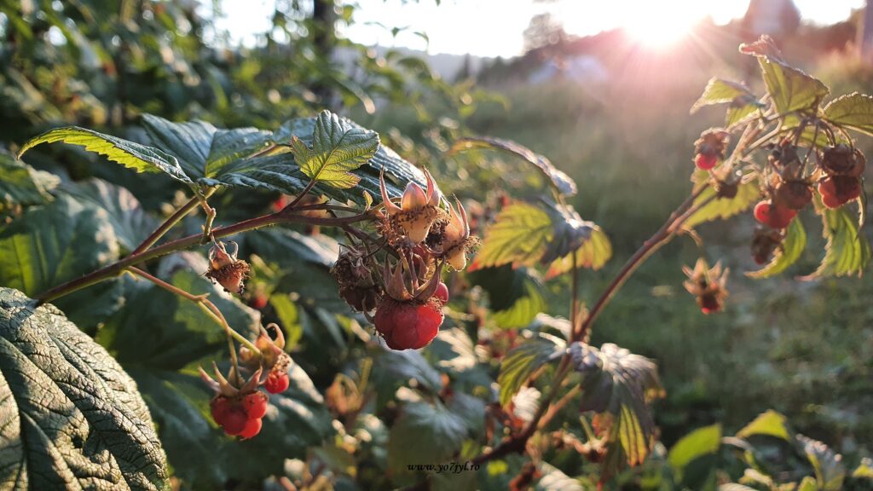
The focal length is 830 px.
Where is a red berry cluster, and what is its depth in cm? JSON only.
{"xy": [413, 268], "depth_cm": 20.8}
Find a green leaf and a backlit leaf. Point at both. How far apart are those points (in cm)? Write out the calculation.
Green leaf: at (297, 181), depth ~ 21.6 cm
Backlit leaf: at (112, 150), depth ~ 21.6 cm
Offset across the image ~ 4.9 cm
Depth offset = 21.6 - 21.6 = 0.0 cm
Distance = sqrt(offset across the image**2 + depth offset**2) = sqrt(4.9**2 + 0.0**2) = 4.9 cm
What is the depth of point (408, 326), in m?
0.209
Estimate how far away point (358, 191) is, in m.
0.215
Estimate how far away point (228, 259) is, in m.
0.215
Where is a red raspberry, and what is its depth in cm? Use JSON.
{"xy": [408, 322], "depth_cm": 20.9}
